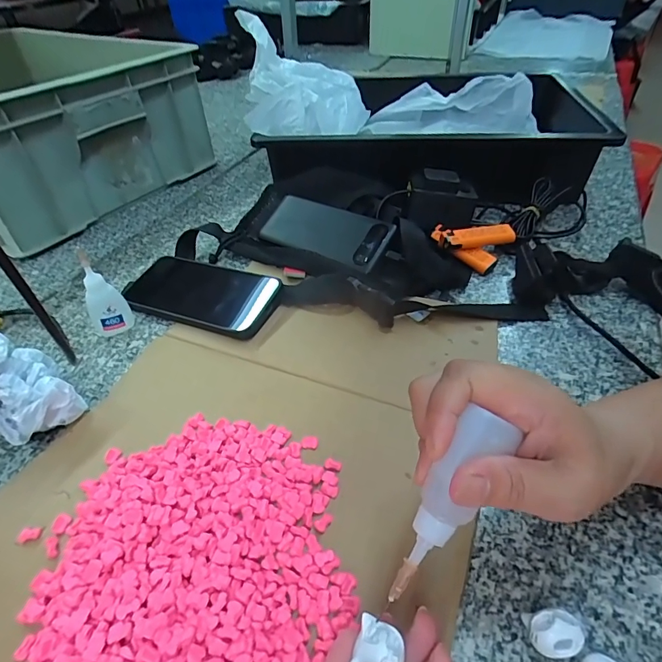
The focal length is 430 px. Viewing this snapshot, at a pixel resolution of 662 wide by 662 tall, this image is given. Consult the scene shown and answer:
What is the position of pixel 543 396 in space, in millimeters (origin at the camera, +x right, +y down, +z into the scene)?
(90, 28, 181)

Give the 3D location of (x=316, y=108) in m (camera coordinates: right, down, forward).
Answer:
(-0.020, -0.312, 0.599)

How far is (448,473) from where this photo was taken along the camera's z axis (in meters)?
0.182

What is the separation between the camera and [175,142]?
2.089 feet

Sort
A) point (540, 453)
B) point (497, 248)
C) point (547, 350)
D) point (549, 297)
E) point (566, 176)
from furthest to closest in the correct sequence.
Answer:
point (566, 176) > point (497, 248) > point (549, 297) > point (547, 350) > point (540, 453)

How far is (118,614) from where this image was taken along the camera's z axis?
22.0 cm

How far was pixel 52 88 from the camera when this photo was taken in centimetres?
48.7

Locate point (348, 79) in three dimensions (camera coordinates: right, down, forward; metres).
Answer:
(0.029, -0.415, 0.703)

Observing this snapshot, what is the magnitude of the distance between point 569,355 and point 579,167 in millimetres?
293

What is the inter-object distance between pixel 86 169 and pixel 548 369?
22.98 inches

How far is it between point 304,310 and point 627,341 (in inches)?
11.86

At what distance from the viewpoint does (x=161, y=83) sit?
57.7 cm

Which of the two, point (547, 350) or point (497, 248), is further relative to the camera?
point (497, 248)

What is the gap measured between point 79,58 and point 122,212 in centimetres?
39.7

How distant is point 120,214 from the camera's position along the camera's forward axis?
60.5cm

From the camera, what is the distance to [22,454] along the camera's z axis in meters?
0.328

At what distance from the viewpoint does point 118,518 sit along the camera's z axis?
258mm

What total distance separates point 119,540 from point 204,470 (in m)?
0.061

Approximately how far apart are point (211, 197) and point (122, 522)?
19.47 inches

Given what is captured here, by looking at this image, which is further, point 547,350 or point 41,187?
point 41,187

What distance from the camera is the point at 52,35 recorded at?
765mm

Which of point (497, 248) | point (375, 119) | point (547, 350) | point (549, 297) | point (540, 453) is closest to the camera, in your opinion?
point (540, 453)

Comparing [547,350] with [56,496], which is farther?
[547,350]
